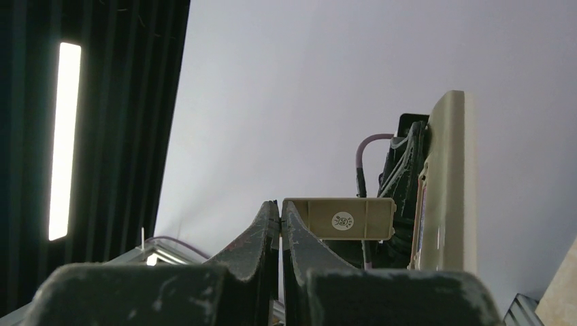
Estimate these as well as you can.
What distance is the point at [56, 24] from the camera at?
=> 1.438 m
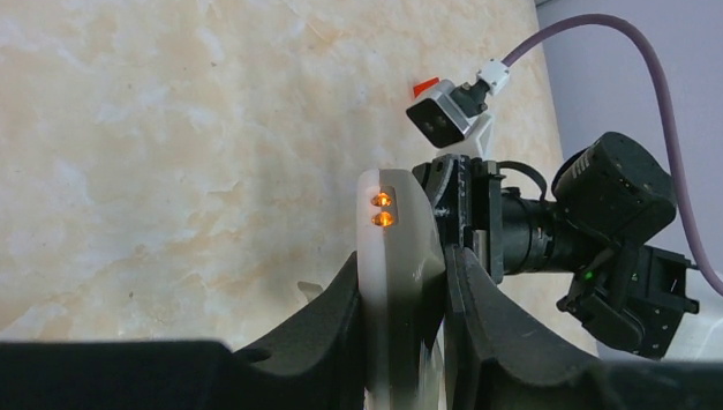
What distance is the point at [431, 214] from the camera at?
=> 0.135 m
